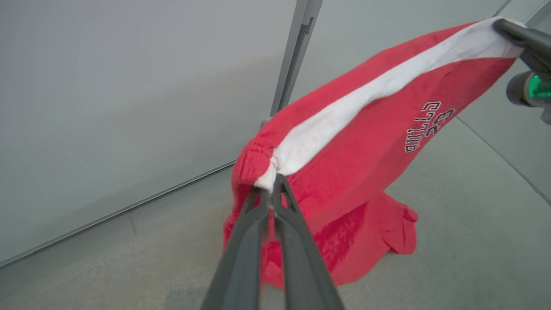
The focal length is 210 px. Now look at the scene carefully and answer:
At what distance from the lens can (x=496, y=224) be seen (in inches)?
17.13

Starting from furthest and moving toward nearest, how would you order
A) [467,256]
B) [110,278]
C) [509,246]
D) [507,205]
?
1. [507,205]
2. [509,246]
3. [467,256]
4. [110,278]

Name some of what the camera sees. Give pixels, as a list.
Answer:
- white band [365,98]
- green light [540,86]

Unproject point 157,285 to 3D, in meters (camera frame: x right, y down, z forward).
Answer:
(-0.178, 0.184, 0.307)

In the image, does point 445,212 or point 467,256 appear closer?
point 467,256

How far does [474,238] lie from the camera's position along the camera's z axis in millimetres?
402

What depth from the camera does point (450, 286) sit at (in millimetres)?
339

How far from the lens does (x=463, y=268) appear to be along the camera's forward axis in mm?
361

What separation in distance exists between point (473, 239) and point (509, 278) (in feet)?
0.308

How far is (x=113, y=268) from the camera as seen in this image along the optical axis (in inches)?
12.17

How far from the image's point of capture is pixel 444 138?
0.578m

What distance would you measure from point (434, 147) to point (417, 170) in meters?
0.120

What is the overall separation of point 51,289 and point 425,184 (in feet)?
2.249

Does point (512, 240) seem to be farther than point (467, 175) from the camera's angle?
No

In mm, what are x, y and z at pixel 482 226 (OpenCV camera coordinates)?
(431, 134, 424)

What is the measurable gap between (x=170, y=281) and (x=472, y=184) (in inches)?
26.37

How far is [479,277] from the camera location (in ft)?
1.176

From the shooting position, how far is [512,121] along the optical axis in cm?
55.4
